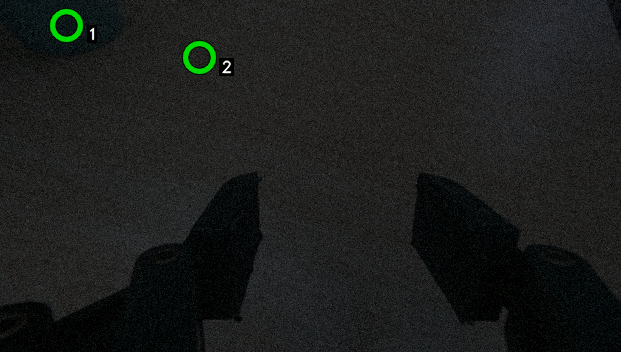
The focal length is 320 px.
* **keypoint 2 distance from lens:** 22.6 cm
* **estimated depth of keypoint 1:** 20.6 cm
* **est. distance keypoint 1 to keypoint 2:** 8.4 cm
